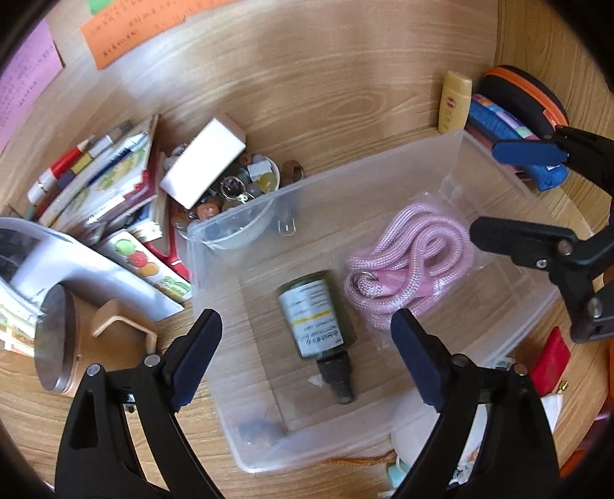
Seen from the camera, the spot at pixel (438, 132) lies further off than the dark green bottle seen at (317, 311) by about 5.5 inches.
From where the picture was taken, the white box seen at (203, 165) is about 6.3 inches away.
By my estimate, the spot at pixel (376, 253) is 6.9 inches from the camera.
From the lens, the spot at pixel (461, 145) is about 6.6 inches away.
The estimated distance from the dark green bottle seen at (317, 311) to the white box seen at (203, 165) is 5.2 inches.
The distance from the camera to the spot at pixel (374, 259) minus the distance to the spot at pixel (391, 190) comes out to -1.0 inches.
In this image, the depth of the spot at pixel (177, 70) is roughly 5.5 inches.
